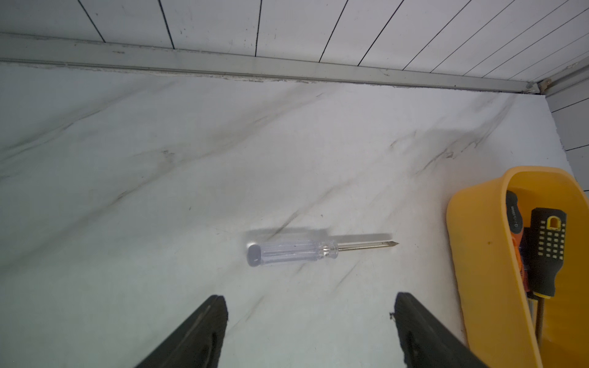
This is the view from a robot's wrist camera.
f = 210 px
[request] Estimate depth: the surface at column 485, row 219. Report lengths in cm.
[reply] Depth: 18.9 centimetres.
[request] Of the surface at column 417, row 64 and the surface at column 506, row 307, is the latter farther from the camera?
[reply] no
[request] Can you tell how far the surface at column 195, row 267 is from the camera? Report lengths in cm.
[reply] Looks like 15.0 centimetres.
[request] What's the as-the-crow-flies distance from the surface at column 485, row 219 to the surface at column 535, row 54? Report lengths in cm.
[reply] roughly 34.1 centimetres
